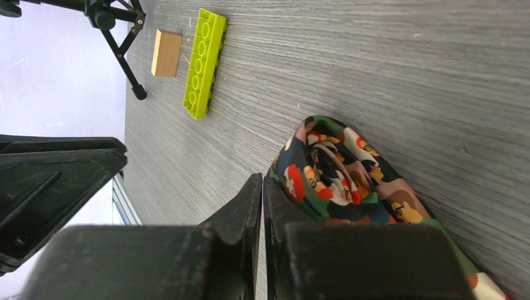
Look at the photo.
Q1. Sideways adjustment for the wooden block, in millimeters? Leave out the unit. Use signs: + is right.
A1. -105

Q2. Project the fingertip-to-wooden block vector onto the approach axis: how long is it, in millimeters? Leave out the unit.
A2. 198

